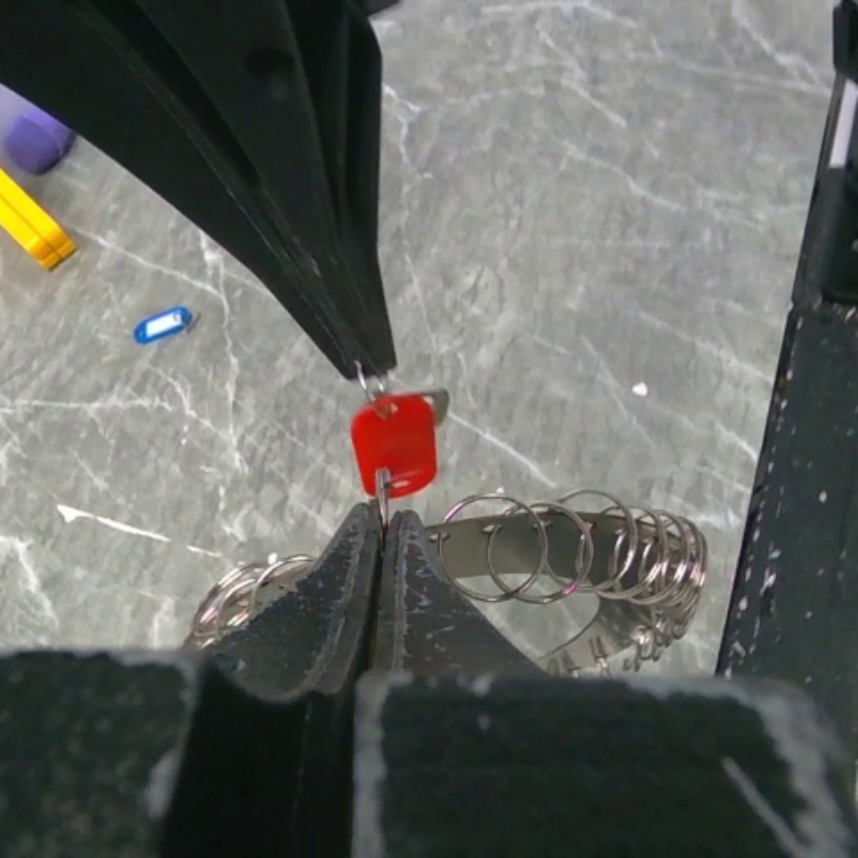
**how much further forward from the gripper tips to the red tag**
4.0 cm

